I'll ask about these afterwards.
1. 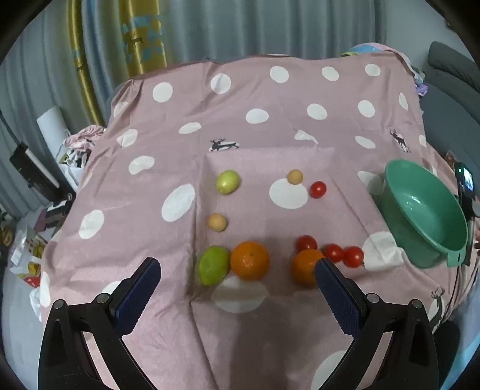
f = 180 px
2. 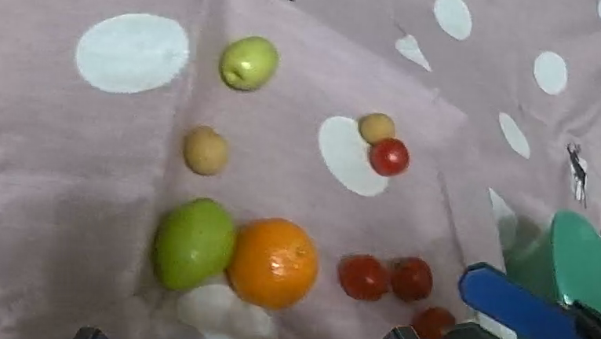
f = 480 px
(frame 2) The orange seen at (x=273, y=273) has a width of 0.044 m.
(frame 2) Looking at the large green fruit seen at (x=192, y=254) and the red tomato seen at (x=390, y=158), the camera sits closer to the large green fruit.
